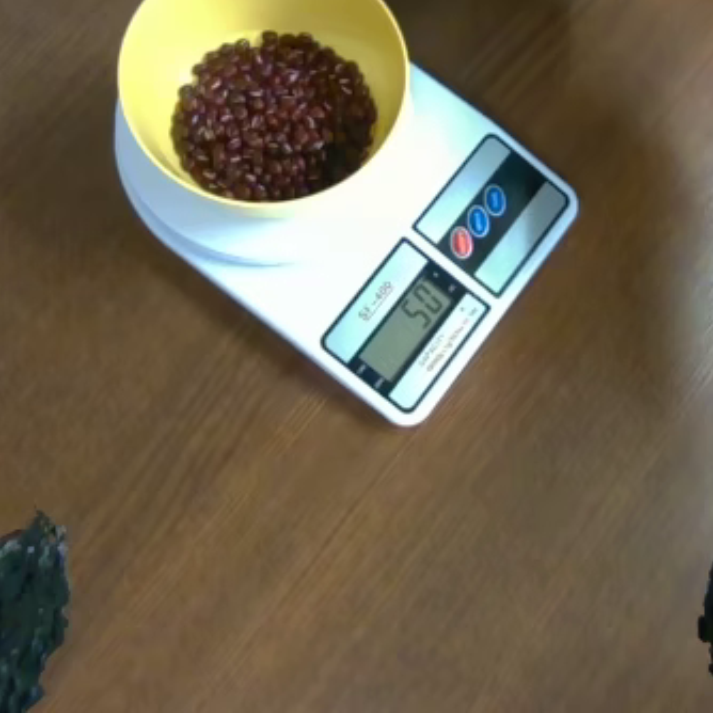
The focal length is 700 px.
Along the gripper's pointing direction, the white scale @ 385,289 lies ahead of the fingertips by 240 millimeters.
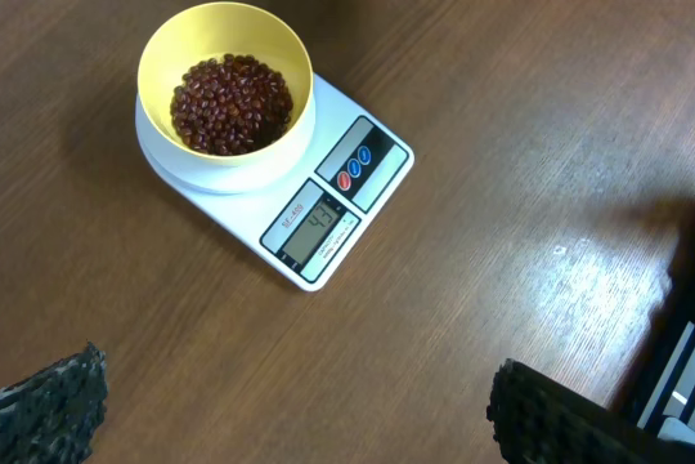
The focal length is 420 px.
Along the gripper's pointing direction, the white scale @ 297,210 lies ahead of the fingertips by 239 millimeters.
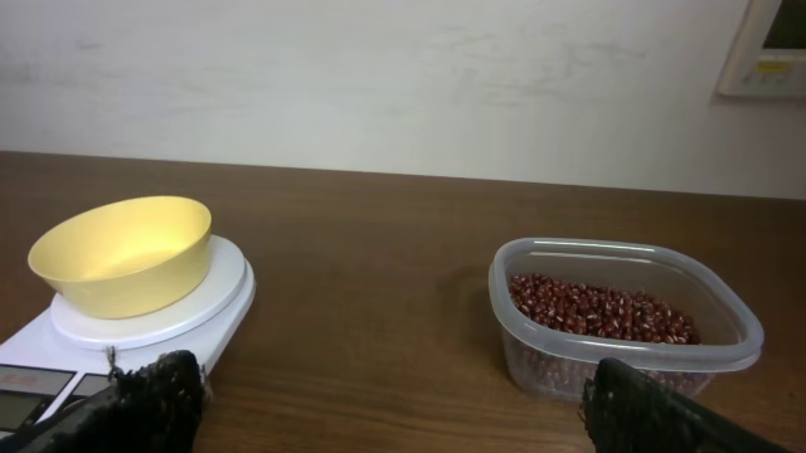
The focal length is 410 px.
Along the gripper's pointing direction, the yellow bowl @ 121,258 lies ahead of the fingertips by 233 millimeters.
